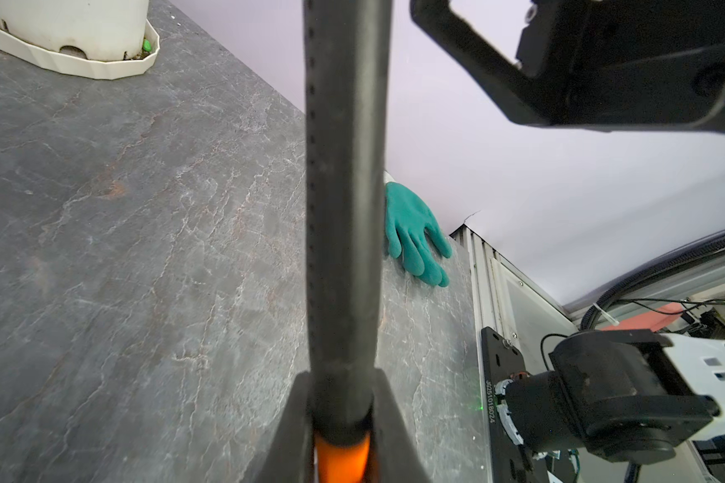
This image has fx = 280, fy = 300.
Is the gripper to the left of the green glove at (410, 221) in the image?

Yes.

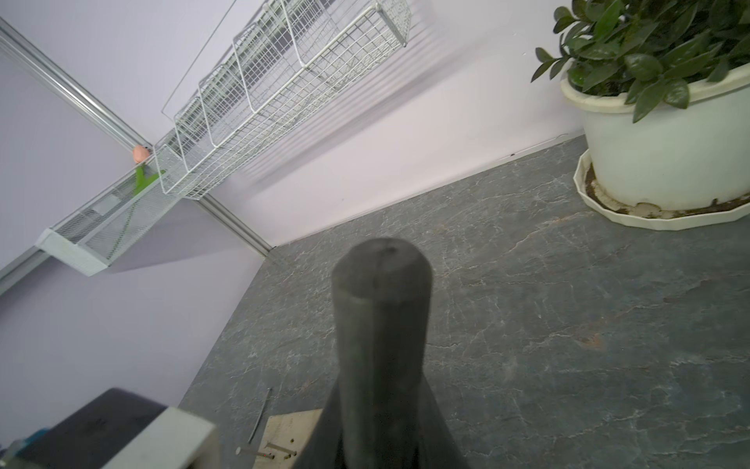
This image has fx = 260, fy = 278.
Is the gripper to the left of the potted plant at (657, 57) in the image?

Yes.

